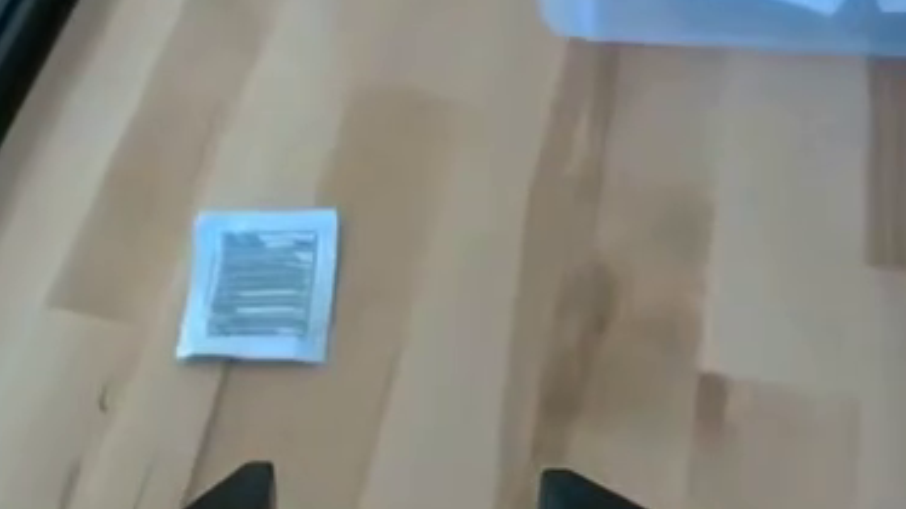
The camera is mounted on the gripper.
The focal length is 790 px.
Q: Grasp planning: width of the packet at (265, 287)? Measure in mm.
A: Approx. 52 mm
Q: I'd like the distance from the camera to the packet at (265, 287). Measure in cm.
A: Approx. 26.7 cm
